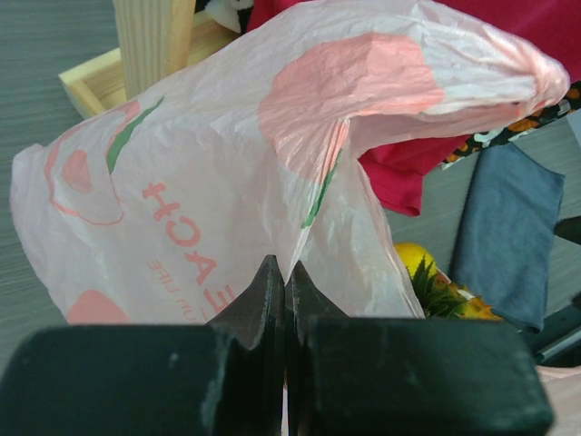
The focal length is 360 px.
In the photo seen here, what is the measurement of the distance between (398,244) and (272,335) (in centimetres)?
36.9

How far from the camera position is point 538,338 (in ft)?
1.756

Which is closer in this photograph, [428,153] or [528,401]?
[528,401]

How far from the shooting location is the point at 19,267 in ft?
1.135

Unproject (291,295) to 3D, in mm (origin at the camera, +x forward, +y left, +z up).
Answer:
(100, 0, -21)

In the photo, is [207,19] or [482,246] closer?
[207,19]

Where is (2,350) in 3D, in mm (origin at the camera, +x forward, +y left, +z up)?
(325, 267, -120)

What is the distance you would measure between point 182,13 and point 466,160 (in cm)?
53.5

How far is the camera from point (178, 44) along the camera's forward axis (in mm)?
184

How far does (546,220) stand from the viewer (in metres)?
0.589

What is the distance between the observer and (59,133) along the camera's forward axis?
39.0cm

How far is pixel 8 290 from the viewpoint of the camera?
1.109ft

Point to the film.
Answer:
(209, 182)

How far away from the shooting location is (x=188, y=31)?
0.591 ft

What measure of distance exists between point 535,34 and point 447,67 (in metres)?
0.227

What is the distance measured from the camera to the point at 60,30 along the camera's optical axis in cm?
42.0

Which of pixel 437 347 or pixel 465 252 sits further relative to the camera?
pixel 465 252

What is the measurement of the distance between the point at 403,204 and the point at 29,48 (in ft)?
1.647
